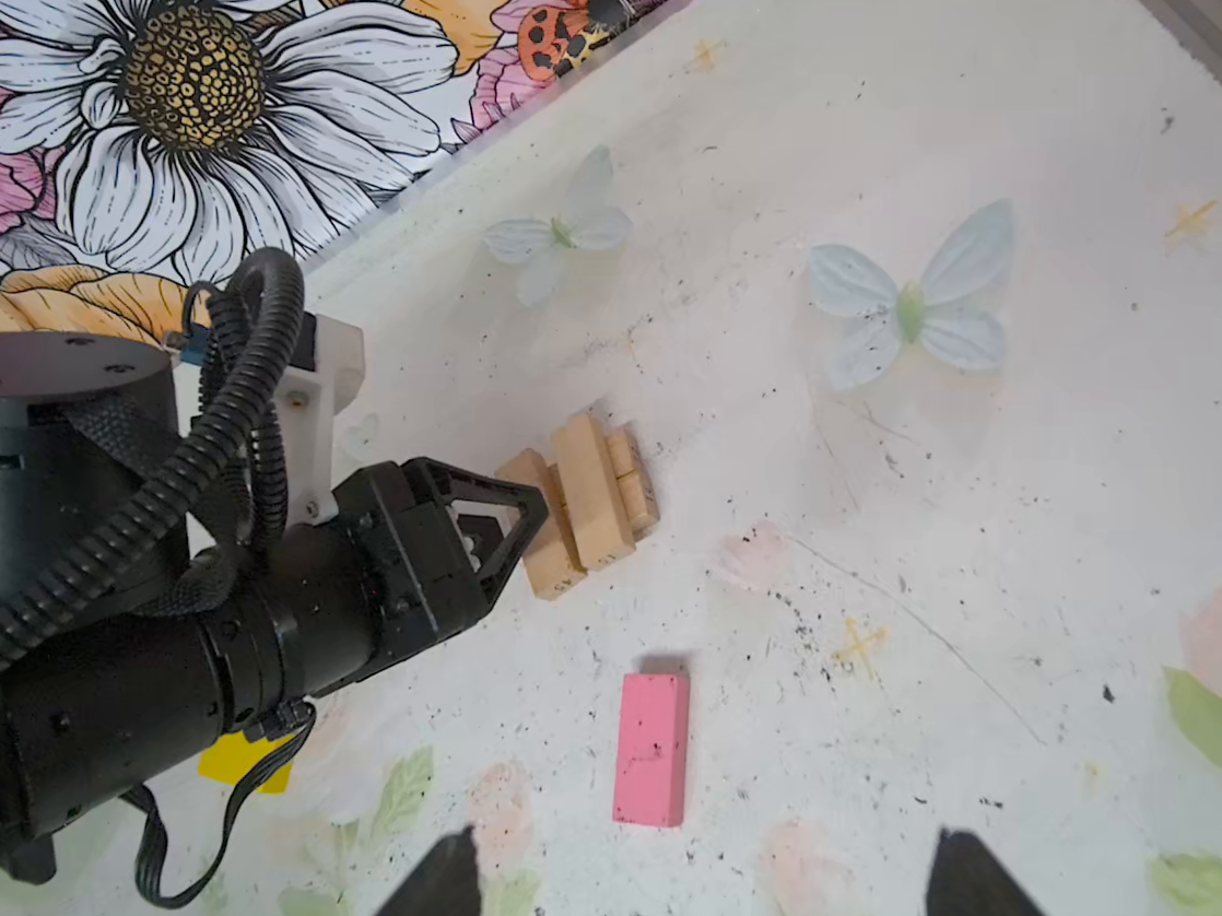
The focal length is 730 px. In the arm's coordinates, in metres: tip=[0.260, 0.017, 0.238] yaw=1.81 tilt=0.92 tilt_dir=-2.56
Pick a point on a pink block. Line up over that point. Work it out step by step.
Pink block: at (654, 696)
Going straight down, the gripper lands at: (933, 802)
Gap right in the image ≈ -0.118 m
Gap up in the image ≈ 0.041 m
Image right, in the arm's axes = (cos(yaw), sin(yaw)) = (cos(1.81), sin(1.81)) = (-0.237, 0.972)
Image up, in the arm's axes = (-sin(yaw), cos(yaw)) = (-0.972, -0.237)
Move = gap right · image right + gap up · image up = -0.118 · (-0.237, 0.972) + 0.041 · (-0.972, -0.237) = (-0.012, -0.124) m
Goal = tip + move = (0.260, 0.017) + (-0.012, -0.124) = (0.248, -0.107) m
Length of the move = √((-0.012)² + (-0.124)²) = 0.125 m
Lined up already (within 0.02 m)? 0.125 ≥ 0.02, so no
